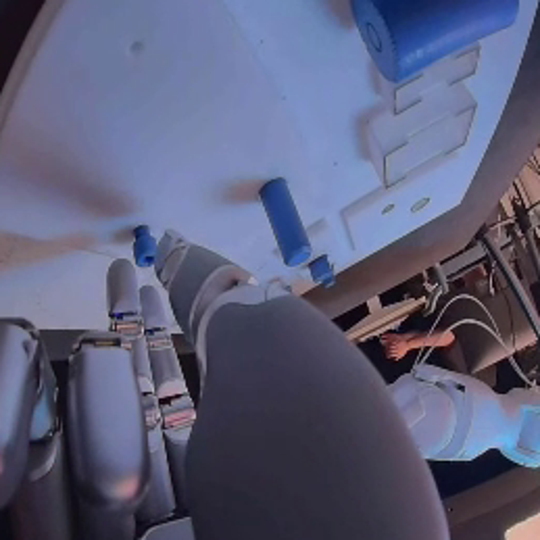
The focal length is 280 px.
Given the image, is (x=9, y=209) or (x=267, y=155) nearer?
(x=9, y=209)

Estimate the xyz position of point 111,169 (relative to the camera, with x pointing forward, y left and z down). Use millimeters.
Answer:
(121, 74, -42)

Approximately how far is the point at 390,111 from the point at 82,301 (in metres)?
0.243

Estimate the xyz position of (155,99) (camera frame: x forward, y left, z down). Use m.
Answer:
(0.106, 0.045, -0.059)

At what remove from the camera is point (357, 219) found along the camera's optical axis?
0.270 metres

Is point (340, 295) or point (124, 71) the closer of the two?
point (124, 71)

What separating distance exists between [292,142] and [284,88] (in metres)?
0.035

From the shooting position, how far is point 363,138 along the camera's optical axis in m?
0.182

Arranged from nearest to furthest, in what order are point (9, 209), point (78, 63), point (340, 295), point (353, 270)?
point (78, 63) → point (9, 209) → point (353, 270) → point (340, 295)

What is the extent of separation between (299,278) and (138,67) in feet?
0.914

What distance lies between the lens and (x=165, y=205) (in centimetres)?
16.0

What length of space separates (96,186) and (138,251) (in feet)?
0.114

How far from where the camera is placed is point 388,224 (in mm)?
315

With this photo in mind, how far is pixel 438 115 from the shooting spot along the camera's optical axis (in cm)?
15.7

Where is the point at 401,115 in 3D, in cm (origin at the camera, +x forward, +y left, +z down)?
(15.5, -7.8, -7.5)

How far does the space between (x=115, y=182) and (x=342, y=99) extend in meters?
0.124

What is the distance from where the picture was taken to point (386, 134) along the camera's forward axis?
0.546 feet

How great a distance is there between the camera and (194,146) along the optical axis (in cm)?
13.6

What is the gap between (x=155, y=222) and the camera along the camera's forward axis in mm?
166

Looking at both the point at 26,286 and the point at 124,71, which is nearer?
the point at 124,71

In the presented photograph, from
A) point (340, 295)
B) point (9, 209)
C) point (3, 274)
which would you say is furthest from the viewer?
point (340, 295)

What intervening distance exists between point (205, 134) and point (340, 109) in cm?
7.7

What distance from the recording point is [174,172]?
14.3 centimetres
